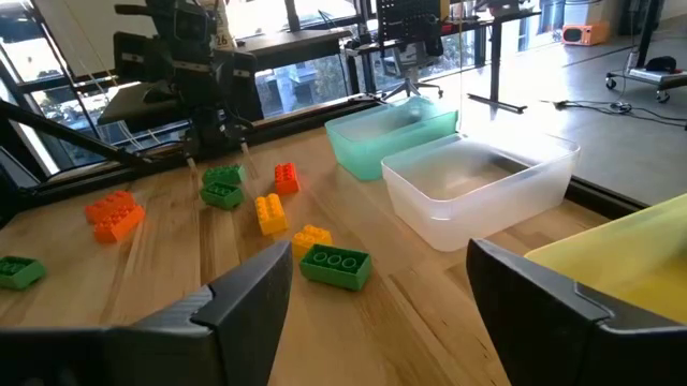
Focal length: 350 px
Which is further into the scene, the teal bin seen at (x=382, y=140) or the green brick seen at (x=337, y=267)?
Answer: teal bin
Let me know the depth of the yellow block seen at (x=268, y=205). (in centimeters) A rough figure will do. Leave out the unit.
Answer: 46
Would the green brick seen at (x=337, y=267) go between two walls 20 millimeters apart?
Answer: no
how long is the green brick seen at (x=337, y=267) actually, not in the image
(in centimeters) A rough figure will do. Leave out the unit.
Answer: 7
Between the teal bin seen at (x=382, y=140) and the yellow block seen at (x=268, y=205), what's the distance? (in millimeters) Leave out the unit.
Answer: 179
